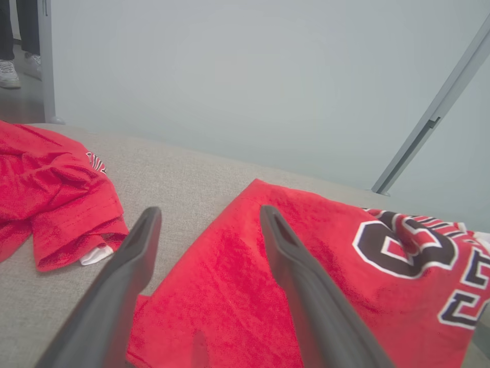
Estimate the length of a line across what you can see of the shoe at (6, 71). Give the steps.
Physical span ≈ 14.6 cm
Endpoints: (6, 60), (6, 88)
Span in the image = 88 - 60 = 28 px
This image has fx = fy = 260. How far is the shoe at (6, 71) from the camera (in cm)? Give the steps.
Depth = focal length × physical span / span in the image = 260 × 14.6 / 28 = 135.6 cm
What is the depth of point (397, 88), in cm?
63.7
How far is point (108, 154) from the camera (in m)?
0.316
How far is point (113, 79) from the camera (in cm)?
59.5
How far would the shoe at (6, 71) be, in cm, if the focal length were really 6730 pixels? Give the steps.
Depth = focal length × physical span / span in the image = 6730 × 14.6 / 28 = 3509.2 cm
